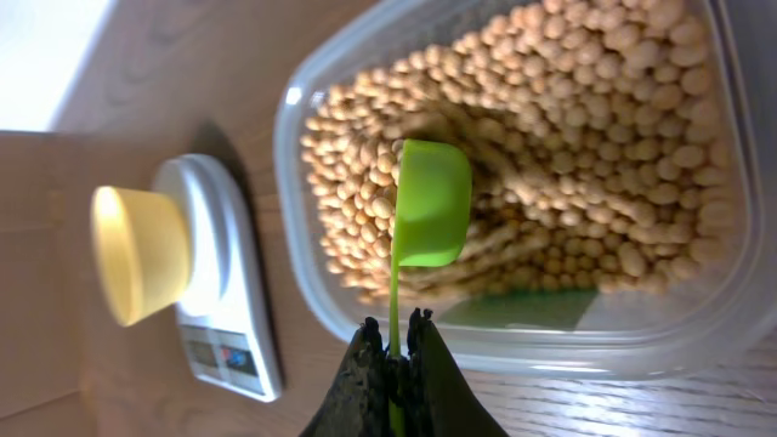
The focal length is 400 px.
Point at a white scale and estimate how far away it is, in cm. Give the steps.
Pixel: (220, 308)
Edge pixels: (192, 155), (236, 392)
Size in the image = √((236 - 192)² + (392 - 155)²) = 241 px
Physical size ≈ 21.6 cm
Distance from the camera = focal length × physical size / size in the image = 400 × 21.6 / 241 = 35.9 cm
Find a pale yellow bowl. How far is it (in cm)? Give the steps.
Pixel: (139, 223)
Edge pixels: (132, 190), (153, 312)
Size in the image = √((153 - 132)² + (312 - 190)²) = 124 px
Physical size ≈ 10.0 cm
Distance from the camera = focal length × physical size / size in the image = 400 × 10.0 / 124 = 32.3 cm
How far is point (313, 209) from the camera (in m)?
0.170
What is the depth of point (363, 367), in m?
0.076
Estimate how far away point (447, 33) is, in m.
0.132
